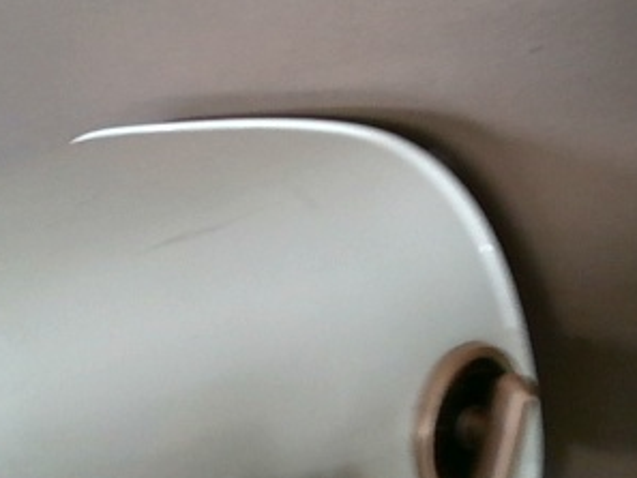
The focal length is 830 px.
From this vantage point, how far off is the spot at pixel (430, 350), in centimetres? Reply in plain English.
The spot at pixel (430, 350) sits 19 cm from the camera.
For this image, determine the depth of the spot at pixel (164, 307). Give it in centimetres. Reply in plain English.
The distance from the camera to the spot at pixel (164, 307) is 16 cm.
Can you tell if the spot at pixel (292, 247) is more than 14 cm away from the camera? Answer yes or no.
Yes.
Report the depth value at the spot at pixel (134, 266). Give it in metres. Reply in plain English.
The camera is separated from the spot at pixel (134, 266) by 0.17 m.
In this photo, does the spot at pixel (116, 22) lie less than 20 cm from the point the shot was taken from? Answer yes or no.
No.
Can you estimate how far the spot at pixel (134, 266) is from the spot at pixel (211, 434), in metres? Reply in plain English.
As the crow flies, the spot at pixel (211, 434) to the spot at pixel (134, 266) is 0.04 m.
